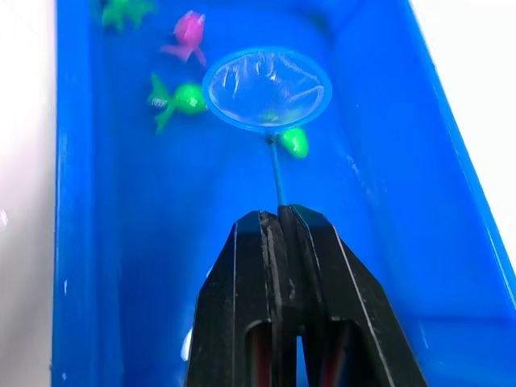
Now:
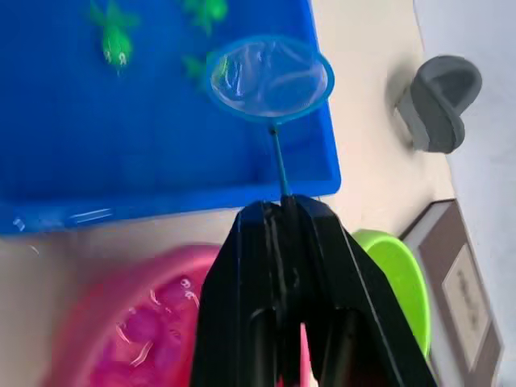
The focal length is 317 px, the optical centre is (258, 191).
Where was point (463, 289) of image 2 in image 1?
out of view
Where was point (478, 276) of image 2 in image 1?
out of view
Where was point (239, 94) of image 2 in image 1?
moved
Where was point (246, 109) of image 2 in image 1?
moved
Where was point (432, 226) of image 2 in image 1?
out of view
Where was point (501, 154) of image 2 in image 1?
out of view
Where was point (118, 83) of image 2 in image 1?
hidden
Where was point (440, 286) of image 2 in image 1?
out of view
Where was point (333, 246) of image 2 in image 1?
on the gripper
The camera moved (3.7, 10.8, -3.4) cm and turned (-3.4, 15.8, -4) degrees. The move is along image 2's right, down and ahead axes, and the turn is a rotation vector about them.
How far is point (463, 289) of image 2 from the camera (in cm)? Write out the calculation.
Match in image 1: out of view, so can't triangulate
Depth by eye ≈ 44.6 cm
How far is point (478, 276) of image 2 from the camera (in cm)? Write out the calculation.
Match in image 1: out of view, so can't triangulate
Depth by eye ≈ 49.0 cm
